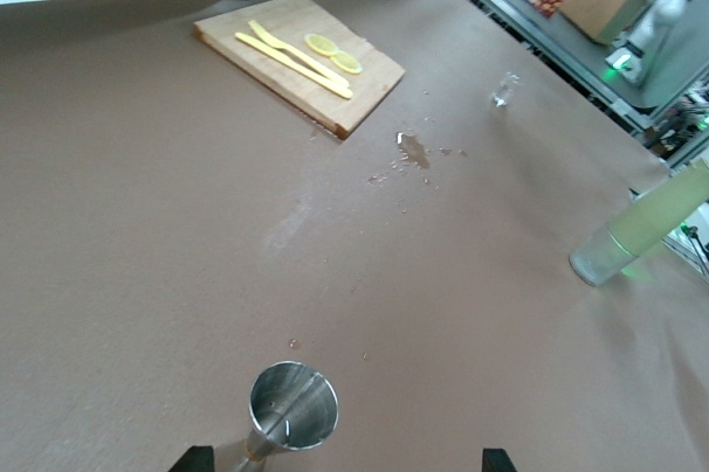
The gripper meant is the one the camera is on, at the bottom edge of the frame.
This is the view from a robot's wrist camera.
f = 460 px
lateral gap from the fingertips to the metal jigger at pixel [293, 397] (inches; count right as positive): -1.4
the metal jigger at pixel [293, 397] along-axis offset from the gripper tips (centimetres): 8.4
